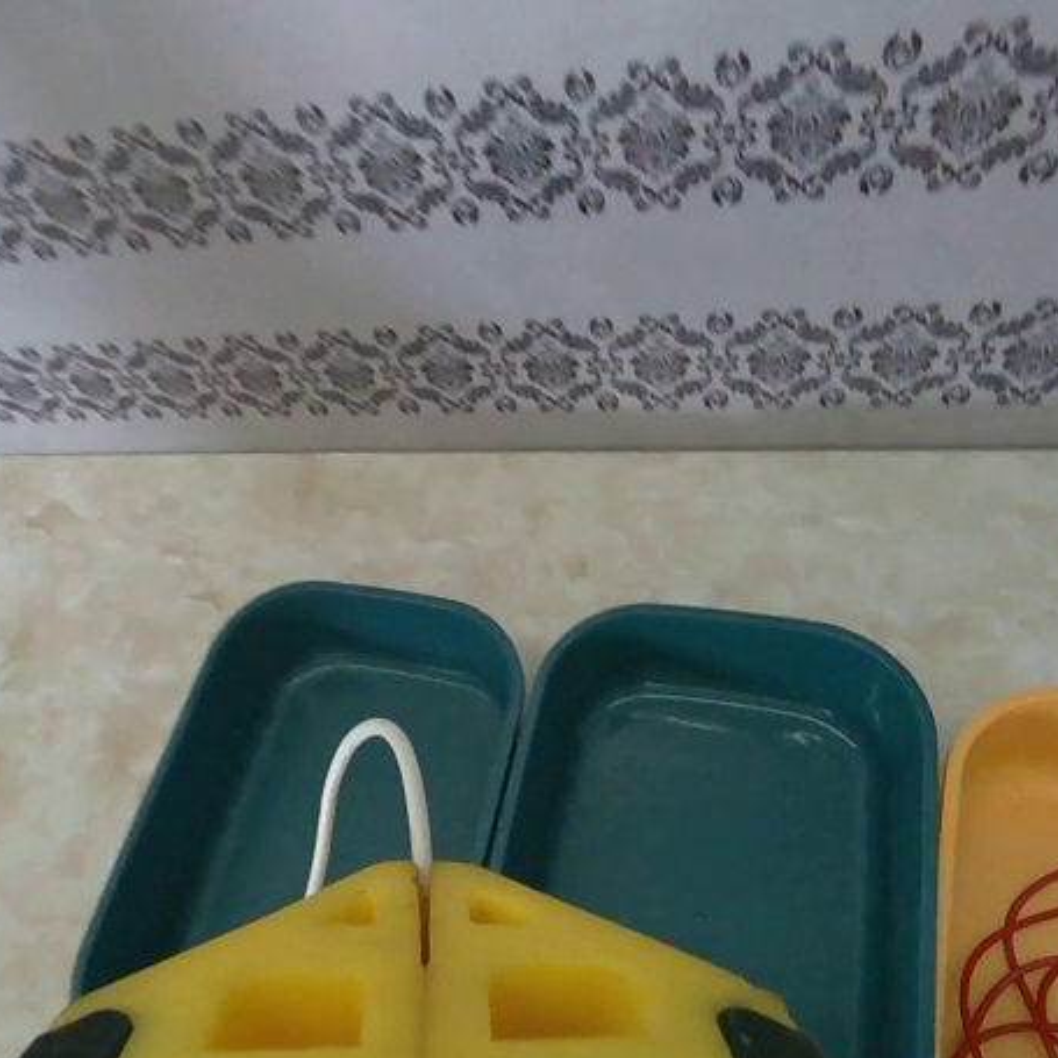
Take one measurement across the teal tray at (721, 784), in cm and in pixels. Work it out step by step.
Actual size ≈ 17.8 cm
Edges: (545, 665), (933, 917)
Apparent size = √((933 - 545)² + (917 - 665)²) = 463 px
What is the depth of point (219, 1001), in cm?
6.8
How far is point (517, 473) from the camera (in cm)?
56.3
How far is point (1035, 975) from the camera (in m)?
0.365
